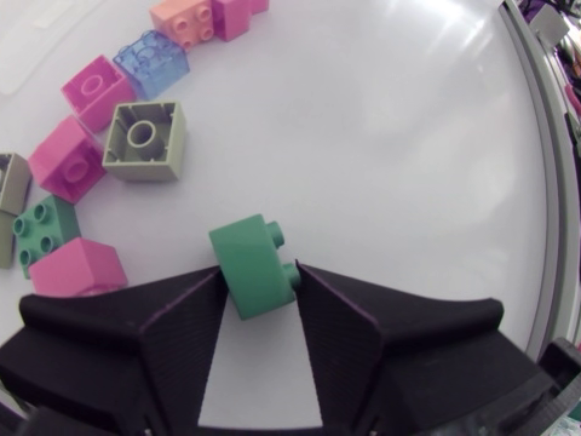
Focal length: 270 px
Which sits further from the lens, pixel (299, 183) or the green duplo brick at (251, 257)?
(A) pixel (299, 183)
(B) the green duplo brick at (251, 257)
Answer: (A)
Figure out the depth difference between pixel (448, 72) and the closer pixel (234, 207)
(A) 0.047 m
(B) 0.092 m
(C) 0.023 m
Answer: (A)
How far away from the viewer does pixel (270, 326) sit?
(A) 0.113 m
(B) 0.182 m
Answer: (A)
